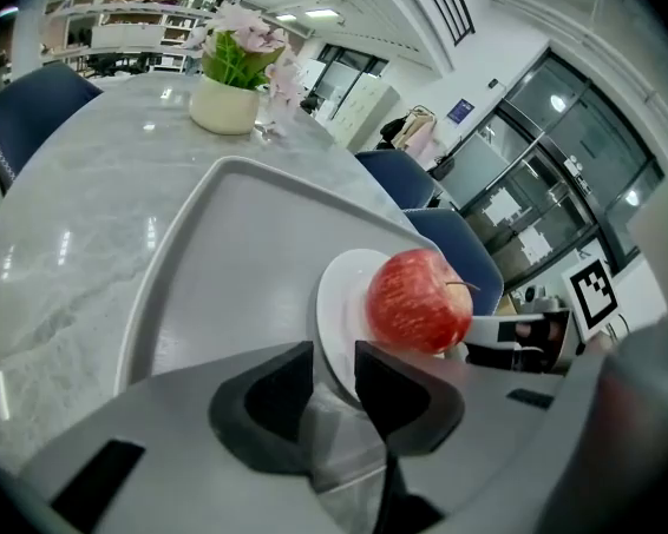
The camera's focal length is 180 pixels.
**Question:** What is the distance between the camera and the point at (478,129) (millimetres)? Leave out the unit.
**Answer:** 2123

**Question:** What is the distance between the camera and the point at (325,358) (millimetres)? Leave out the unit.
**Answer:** 115

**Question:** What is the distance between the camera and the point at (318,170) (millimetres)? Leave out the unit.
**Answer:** 302

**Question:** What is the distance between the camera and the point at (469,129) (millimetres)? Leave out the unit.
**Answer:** 2082

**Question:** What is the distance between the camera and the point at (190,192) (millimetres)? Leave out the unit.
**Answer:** 131

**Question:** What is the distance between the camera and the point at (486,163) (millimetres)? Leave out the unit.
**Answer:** 2251

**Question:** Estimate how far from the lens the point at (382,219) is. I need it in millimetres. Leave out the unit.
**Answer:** 263

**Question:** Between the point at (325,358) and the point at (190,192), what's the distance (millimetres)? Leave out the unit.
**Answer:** 183

